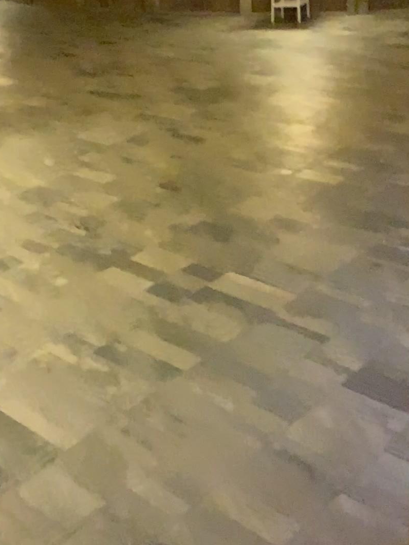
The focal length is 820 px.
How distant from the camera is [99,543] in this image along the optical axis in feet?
11.7

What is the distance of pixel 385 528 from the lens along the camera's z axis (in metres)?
3.50

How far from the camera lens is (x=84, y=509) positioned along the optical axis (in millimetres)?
3747

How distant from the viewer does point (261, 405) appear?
4330mm

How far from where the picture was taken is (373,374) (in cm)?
451

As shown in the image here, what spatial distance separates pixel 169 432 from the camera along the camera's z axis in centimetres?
419

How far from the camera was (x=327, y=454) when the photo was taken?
393 cm

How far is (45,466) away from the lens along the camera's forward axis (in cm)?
402

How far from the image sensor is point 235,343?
4.93 meters
